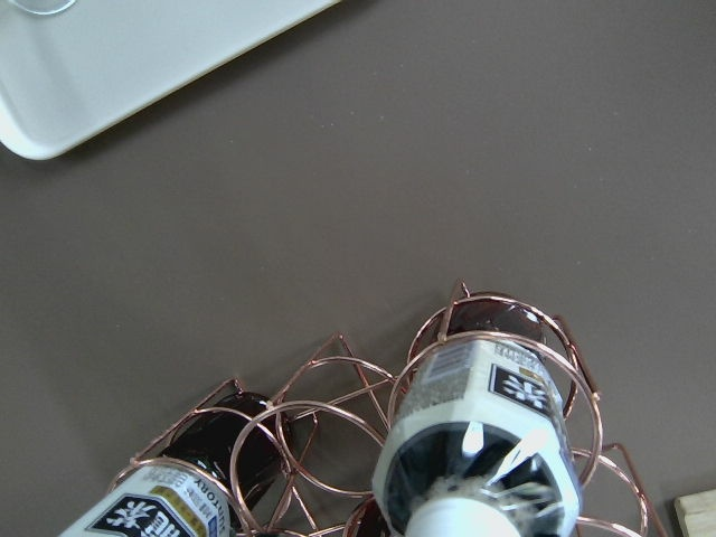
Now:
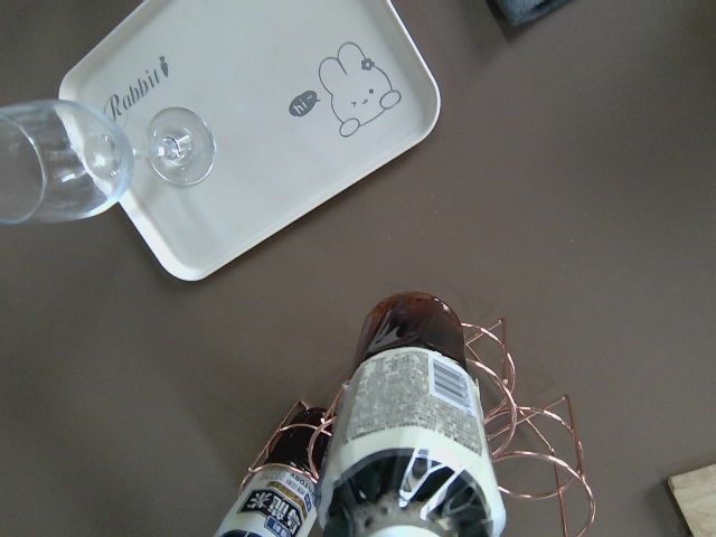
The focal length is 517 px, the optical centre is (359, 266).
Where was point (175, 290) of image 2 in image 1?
[14, 174]
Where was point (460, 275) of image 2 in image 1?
[428, 186]
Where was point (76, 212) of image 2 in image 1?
out of view
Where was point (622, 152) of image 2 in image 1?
[678, 20]
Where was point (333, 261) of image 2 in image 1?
[249, 150]
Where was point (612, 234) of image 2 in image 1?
[648, 142]
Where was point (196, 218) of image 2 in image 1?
[53, 67]
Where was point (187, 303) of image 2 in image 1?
[30, 198]
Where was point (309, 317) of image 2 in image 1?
[206, 232]
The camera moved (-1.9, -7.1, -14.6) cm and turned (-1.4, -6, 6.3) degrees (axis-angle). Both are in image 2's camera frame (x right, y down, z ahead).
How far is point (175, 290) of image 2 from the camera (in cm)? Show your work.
In image 1: (14, 174)
Lens distortion: small
Corrected for the turn = (14, 174) rotated by (1.4, 6, -6.3) degrees = (78, 200)
Shift in x = 78 - 175 = -97 px
Pixels from centre = 78 - 359 = -281 px
Depth = (focal length * move right - pixels from centre * move ahead) / shift = (517 * (-1.9) - (-281) * (-14.6)) / (-97) = (-982.3 - 4102.6) / (-97) = -5084.9 / (-97) = 52.4 cm
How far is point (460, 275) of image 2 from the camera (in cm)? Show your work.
In image 1: (428, 186)
Lens distortion: small
Corrected for the turn = (428, 186) rotated by (1.4, 6, -6.3) degrees = (474, 161)
Shift in y = 161 - 275 = -114 px
Pixels from centre = 161 - 266 = -105 px
Depth = (focal length * move down - pixels from centre * move ahead) / shift = (517 * (-7.1) - (-105) * (-14.6)) / (-114) = (-3670.7 - 1533) / (-114) = -5203.7 / (-114) = 45.6 cm
